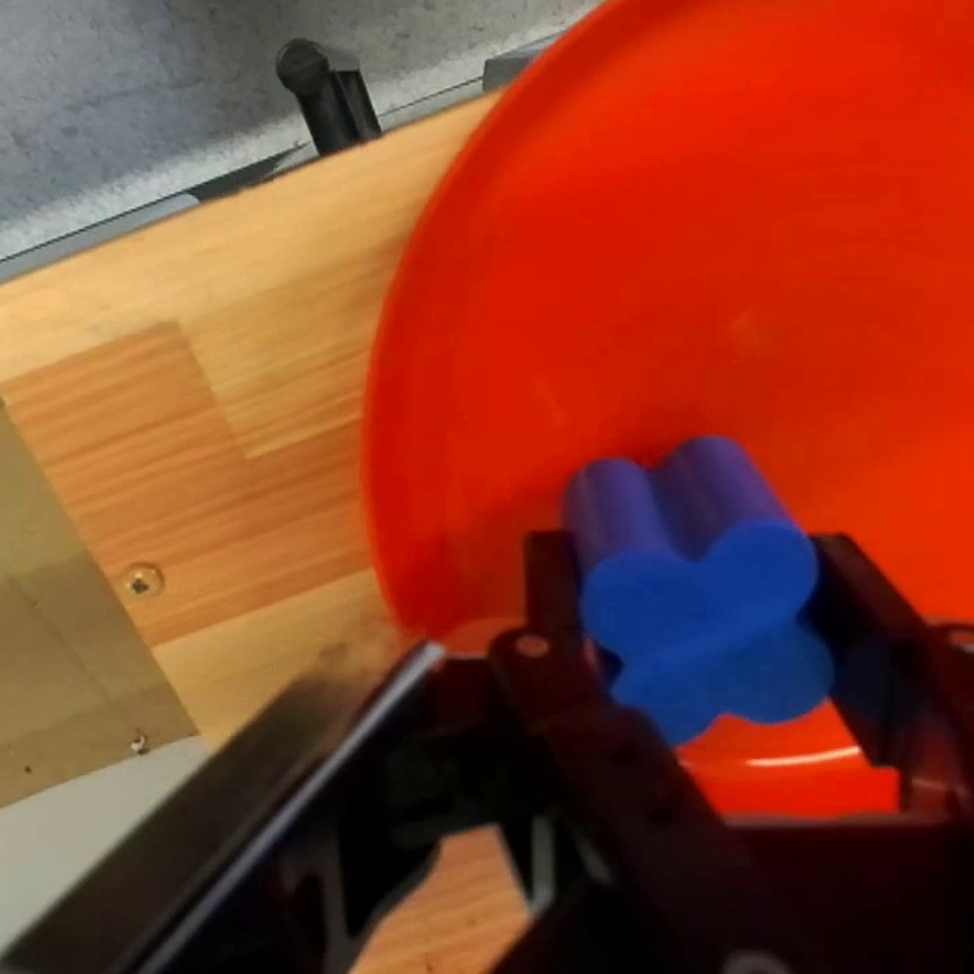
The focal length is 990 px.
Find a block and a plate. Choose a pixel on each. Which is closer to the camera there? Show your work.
Block: pixel (700, 602), depth ≈ 15.2 cm
Plate: pixel (871, 305), depth ≈ 18.5 cm
Comparison: 15.2 < 18.5
Answer: block
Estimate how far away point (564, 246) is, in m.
0.172
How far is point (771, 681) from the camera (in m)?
0.157
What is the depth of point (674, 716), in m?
0.157
